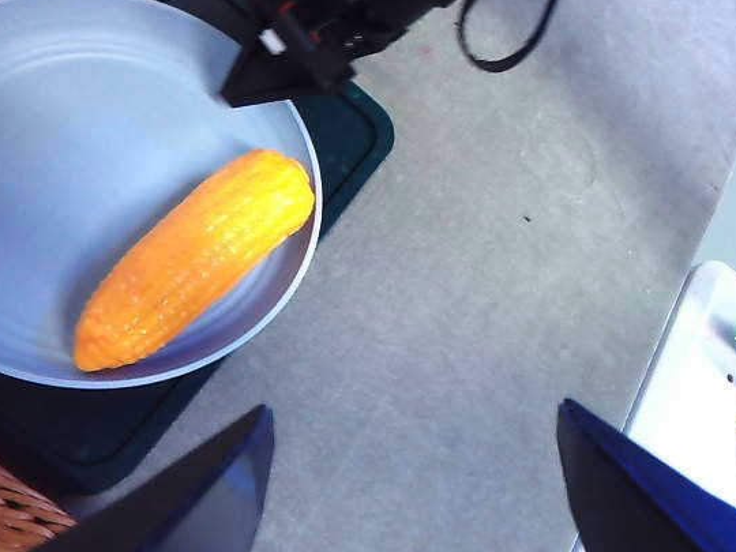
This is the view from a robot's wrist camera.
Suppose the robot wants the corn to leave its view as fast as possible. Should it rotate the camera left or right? right
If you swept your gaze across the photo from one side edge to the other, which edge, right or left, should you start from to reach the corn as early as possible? left
